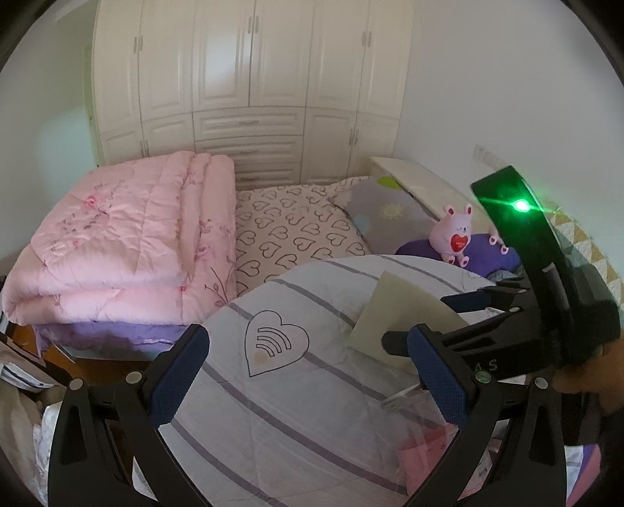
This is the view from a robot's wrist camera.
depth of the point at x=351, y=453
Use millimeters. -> The depth is 137 mm.
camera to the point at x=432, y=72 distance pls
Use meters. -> It's roughly 1.107 m from the lens.
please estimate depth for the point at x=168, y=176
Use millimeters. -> Close to 847 mm.
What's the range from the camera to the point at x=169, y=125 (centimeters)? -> 126.7 cm from the camera.
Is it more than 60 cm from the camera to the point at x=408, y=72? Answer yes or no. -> yes
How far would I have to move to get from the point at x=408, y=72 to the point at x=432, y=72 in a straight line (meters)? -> That's roughly 0.284 m.
